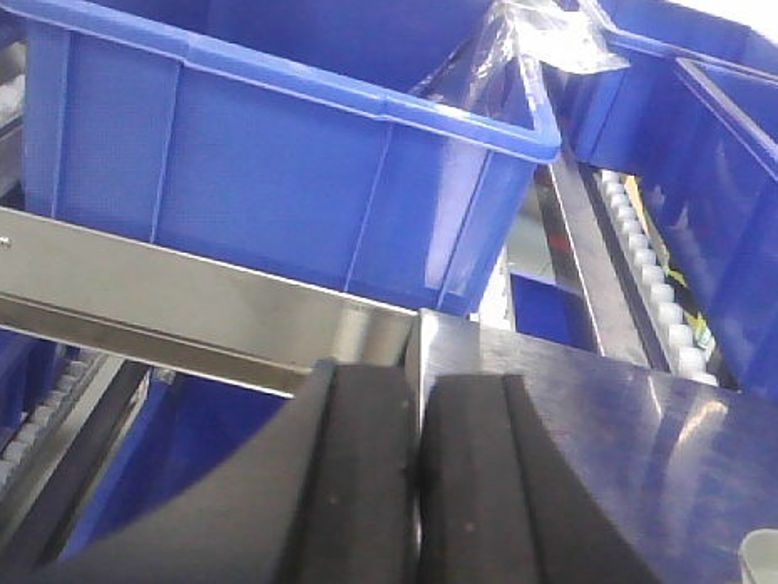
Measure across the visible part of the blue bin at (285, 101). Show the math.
Physical size ≈ 32.4 cm
Edges: (31, 37), (534, 165)
Size in pixels = √((534 − 31)² + (165 − 37)²) = 519 px
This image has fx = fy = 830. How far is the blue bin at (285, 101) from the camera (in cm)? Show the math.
Distance from the camera = focal length × physical size ÷ size in pixels = 830 × 32.4 ÷ 519 = 51.8 cm
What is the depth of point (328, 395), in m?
0.109
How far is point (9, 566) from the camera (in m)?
1.040
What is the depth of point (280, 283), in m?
0.583
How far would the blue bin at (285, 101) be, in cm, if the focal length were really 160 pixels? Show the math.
Distance from the camera = focal length × physical size ÷ size in pixels = 160 × 32.4 ÷ 519 = 10.0 cm
